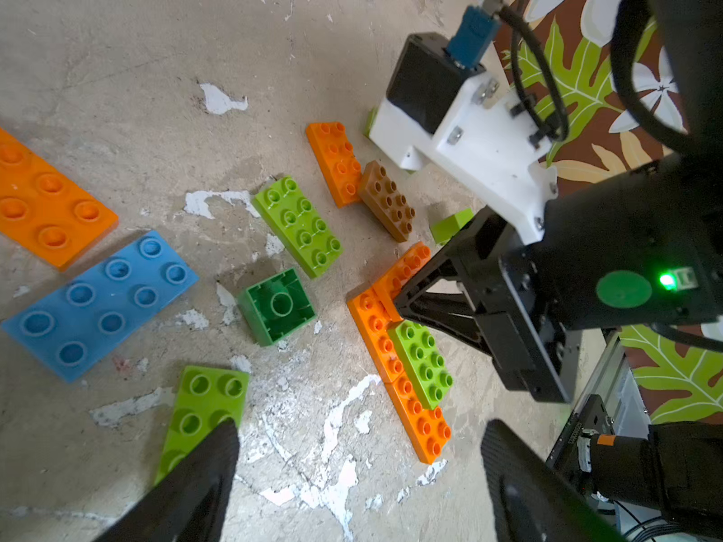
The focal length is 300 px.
If a tool sweeps the blue brick at (74, 326) rightward in the camera image, does the blue brick at (74, 326) get closer to the lime brick at (411, 337)? yes
To widen the gap between the lime brick at (411, 337) and the blue brick at (74, 326) by nudging only the blue brick at (74, 326), which side of the blue brick at (74, 326) do you touch, right or left, in the camera's view? right
